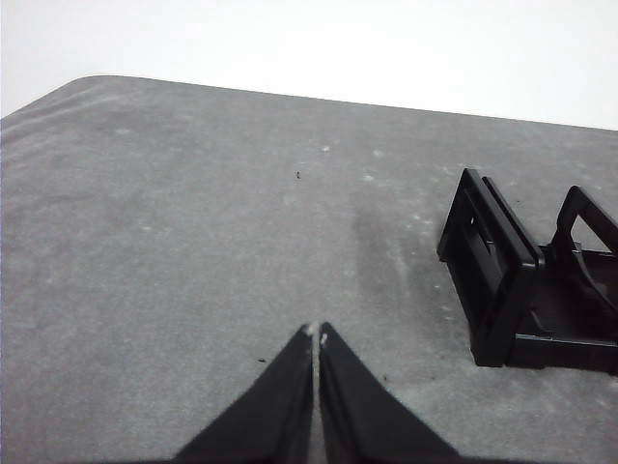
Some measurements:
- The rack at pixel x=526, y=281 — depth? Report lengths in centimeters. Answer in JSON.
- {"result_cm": 23.5}
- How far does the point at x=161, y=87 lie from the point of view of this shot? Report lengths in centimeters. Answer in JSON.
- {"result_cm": 67.9}
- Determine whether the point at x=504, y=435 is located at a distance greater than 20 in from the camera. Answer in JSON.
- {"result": false}
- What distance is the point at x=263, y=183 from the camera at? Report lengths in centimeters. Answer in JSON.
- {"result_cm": 44.6}
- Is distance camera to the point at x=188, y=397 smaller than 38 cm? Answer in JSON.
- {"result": true}
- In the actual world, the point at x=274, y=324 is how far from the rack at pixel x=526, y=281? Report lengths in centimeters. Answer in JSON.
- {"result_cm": 15.2}
